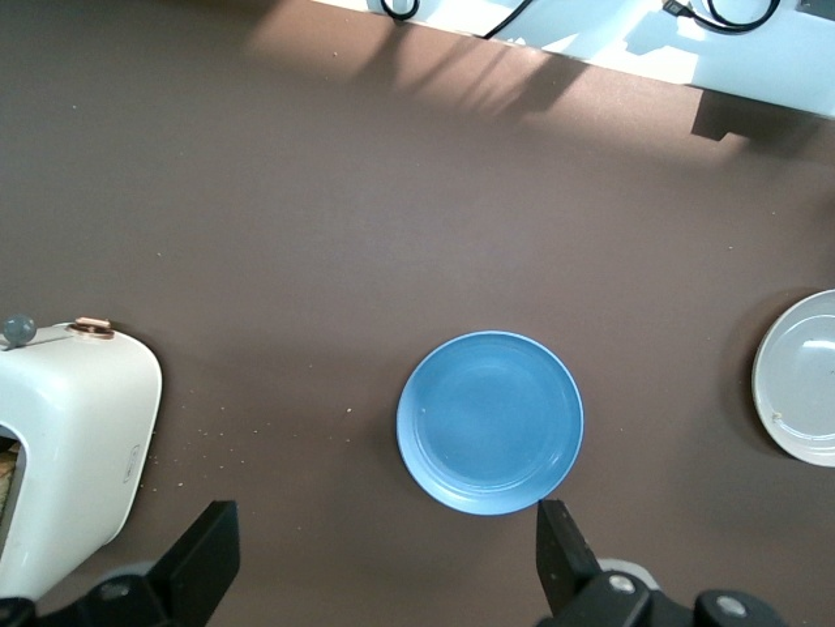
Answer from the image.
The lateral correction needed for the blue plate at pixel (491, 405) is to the right.
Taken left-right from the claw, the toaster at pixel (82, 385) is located 25.9 cm left.
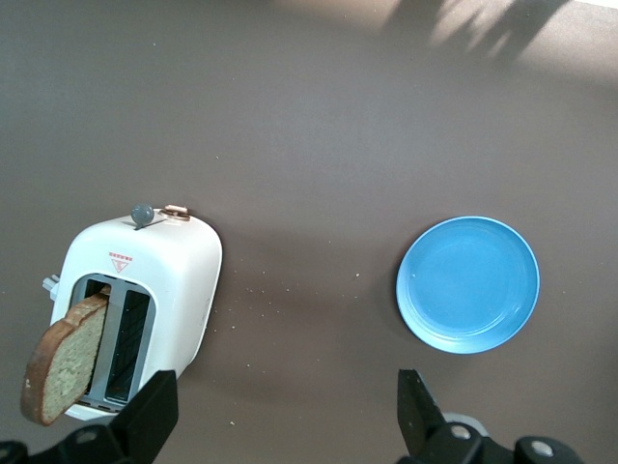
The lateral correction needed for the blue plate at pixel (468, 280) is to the right.
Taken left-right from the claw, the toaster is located 14.4 cm left.
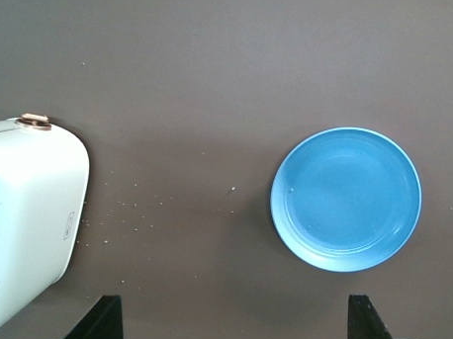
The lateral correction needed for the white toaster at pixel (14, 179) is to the left.
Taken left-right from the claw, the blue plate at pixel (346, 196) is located 12.8 cm right.
